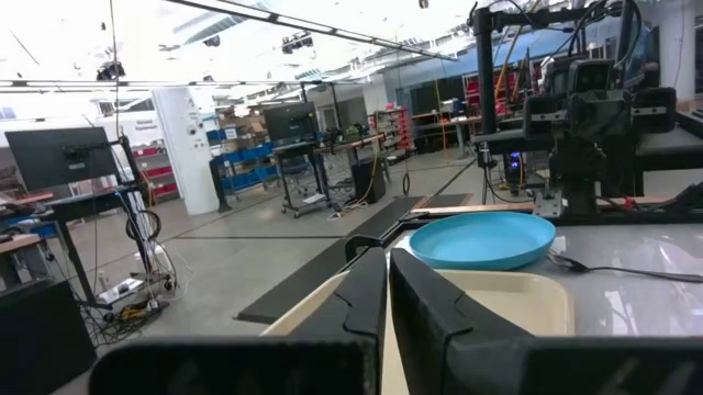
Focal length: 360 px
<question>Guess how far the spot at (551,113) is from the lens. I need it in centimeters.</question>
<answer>53.4 centimeters.</answer>
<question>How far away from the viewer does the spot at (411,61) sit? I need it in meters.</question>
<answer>Somewhere near 5.470 meters.</answer>
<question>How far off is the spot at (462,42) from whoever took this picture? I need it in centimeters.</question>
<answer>About 528.4 centimeters.</answer>
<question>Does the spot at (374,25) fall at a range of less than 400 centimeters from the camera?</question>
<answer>No.</answer>
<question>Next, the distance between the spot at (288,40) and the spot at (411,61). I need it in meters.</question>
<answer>1.931 meters</answer>
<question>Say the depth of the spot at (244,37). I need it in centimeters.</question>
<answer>The depth is 537.6 centimeters.</answer>
